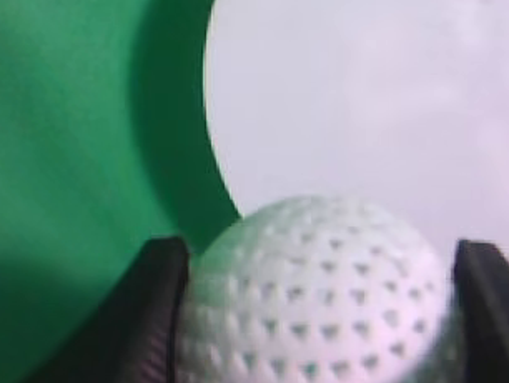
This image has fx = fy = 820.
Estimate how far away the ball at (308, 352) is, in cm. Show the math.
Real size ≈ 3.4 cm
Opposite edges: (178, 352), (463, 352)
Size in pixels = 463 - 178 = 285 px
Depth = focal length × real size / size in pixels = 820 × 3.4 / 285 = 9.8 cm
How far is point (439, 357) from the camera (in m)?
0.10
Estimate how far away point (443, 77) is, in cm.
18.0
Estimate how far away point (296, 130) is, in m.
0.18
